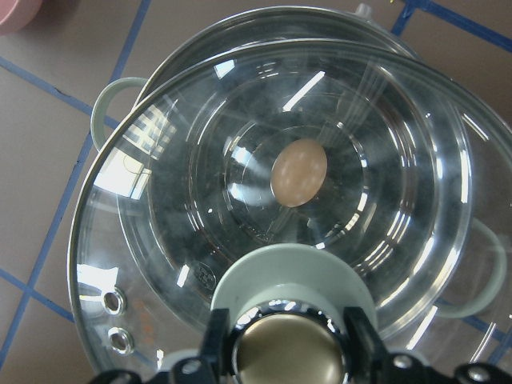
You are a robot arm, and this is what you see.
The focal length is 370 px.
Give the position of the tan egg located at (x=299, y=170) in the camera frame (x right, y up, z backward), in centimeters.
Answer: 3.2, 1.6, -30.6
